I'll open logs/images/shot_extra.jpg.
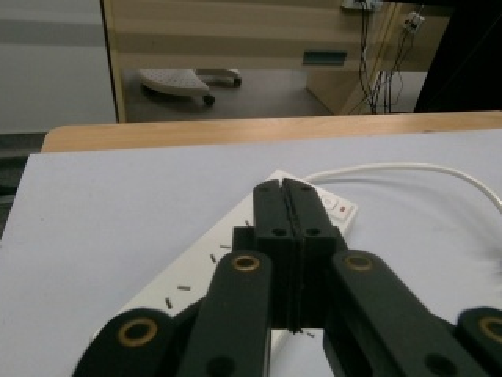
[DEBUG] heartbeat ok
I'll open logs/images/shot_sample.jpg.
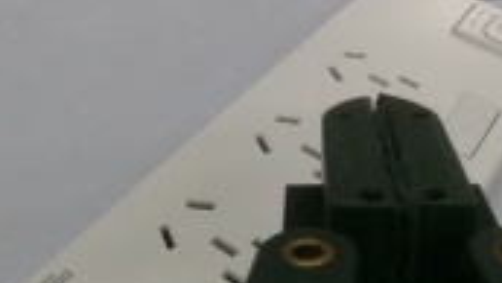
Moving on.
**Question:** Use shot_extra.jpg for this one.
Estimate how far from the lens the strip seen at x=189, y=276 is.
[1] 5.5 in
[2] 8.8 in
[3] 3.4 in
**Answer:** 2

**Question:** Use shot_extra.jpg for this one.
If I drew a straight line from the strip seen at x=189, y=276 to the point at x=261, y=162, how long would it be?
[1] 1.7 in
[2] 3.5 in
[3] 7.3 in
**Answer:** 3

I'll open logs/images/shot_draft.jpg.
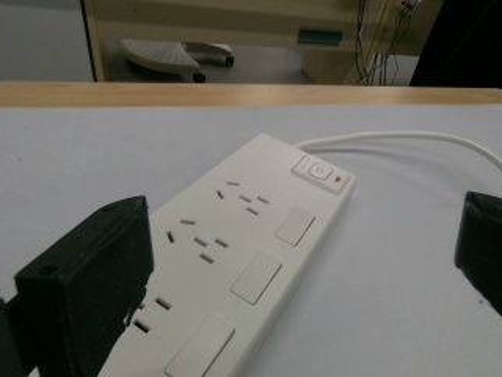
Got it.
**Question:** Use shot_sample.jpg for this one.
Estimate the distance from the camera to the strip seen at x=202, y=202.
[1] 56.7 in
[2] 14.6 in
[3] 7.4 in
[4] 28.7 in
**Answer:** 3

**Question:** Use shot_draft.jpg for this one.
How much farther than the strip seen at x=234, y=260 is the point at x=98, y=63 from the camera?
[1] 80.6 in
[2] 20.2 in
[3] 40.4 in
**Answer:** 3

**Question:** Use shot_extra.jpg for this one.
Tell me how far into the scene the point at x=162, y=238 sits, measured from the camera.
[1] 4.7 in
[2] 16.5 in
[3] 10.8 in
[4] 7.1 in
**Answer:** 3

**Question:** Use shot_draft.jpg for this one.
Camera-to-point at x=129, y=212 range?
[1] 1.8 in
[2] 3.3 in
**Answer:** 2

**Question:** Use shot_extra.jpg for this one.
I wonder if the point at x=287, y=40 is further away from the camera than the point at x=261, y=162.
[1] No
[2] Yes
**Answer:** 2

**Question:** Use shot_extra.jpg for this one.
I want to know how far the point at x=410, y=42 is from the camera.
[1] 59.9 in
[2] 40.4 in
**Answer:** 1

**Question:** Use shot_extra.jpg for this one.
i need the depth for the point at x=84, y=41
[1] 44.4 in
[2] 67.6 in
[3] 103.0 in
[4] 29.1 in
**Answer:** 1

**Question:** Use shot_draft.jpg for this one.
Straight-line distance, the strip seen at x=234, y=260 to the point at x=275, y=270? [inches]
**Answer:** 0.9 in

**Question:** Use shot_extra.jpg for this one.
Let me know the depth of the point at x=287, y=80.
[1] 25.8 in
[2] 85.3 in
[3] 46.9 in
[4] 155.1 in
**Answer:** 2

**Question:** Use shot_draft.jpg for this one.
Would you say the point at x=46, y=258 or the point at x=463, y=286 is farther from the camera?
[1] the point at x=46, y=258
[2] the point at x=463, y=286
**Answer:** 2

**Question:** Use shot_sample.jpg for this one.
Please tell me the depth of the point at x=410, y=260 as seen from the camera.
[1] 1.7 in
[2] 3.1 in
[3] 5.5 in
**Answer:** 2

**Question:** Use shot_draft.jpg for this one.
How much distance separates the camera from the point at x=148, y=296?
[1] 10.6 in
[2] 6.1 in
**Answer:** 2

